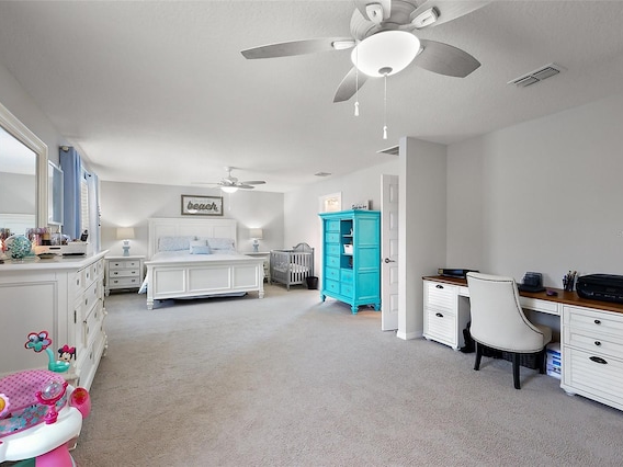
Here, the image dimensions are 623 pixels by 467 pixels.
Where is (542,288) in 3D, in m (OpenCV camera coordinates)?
(2.07, 0.50, 2.92)

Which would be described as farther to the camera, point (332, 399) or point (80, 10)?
point (332, 399)

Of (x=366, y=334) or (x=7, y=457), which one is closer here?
(x=7, y=457)

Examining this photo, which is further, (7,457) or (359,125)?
(359,125)

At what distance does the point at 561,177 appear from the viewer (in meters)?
3.03

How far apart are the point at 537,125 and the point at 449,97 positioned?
120 centimetres

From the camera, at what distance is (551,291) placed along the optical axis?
9.35 feet

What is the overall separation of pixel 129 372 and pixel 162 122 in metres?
2.39

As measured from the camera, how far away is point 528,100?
108 inches

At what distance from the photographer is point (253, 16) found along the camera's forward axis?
1664 mm

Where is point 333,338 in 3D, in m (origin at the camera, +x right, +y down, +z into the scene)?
(0.26, 1.23, 3.77)

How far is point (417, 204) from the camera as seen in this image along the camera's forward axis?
3.84 m

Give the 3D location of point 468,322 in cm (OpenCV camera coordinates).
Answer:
(169, 96, 347)

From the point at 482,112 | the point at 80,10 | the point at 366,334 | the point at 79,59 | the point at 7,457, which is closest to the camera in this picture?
the point at 7,457

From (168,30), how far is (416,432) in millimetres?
2778

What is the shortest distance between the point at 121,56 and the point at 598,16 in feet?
8.94

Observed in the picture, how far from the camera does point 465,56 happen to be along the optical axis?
5.05 feet

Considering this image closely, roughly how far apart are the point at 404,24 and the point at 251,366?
2.80 m

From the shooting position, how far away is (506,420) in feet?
7.02

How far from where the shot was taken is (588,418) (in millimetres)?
2184

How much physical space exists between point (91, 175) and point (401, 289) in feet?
16.2

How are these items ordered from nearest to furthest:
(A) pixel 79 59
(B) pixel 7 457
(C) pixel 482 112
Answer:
1. (B) pixel 7 457
2. (A) pixel 79 59
3. (C) pixel 482 112

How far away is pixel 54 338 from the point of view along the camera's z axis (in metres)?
1.81
